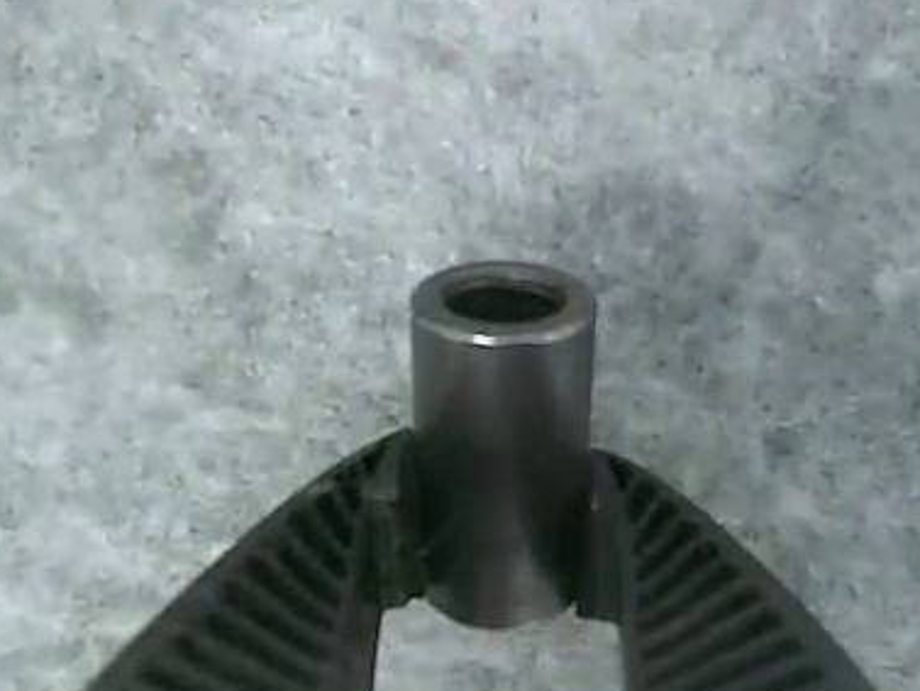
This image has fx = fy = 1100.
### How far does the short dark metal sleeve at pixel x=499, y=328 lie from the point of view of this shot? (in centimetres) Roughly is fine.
Around 11 cm

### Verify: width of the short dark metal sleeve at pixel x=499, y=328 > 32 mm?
No

